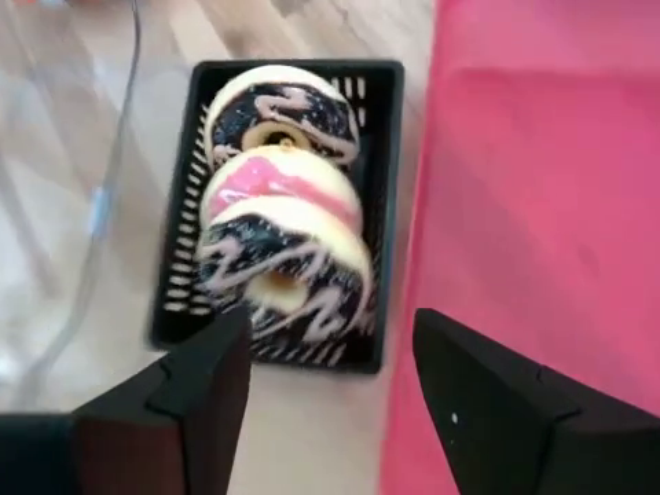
- fingertips → the black basket at pixel <381, 206> (millimeters): 112
